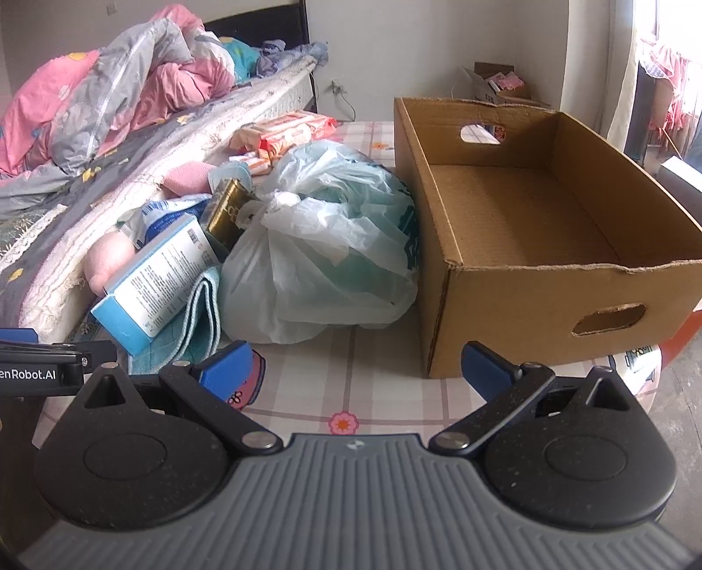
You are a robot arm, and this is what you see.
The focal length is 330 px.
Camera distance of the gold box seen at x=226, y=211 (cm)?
32 cm

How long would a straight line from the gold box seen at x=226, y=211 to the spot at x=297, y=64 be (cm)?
145 cm

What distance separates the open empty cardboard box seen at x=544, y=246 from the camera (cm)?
36 cm

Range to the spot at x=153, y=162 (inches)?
19 in

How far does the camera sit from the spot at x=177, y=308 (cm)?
29 cm

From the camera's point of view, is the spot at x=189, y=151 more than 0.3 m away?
Yes

